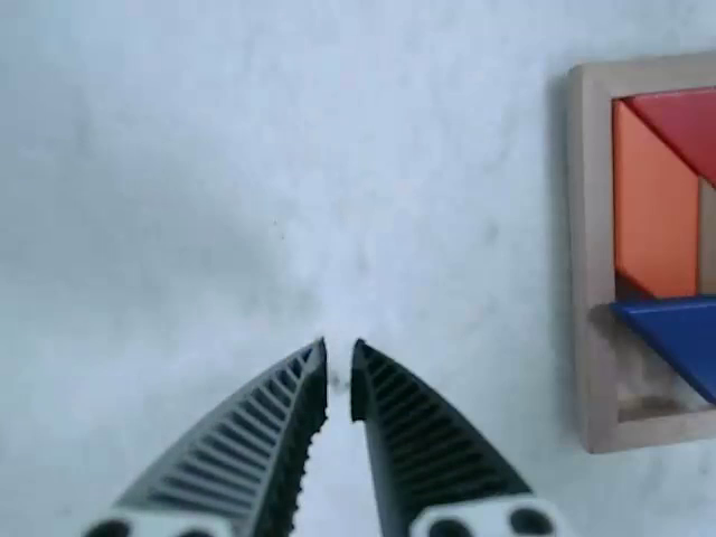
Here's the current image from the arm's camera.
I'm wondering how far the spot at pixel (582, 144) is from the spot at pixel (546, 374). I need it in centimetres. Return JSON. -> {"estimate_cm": 7.2}
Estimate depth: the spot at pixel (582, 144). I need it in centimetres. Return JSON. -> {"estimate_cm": 14.3}
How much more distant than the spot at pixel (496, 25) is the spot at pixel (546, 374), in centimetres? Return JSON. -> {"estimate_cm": 2.2}
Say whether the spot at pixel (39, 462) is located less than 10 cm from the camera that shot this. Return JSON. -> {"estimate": false}
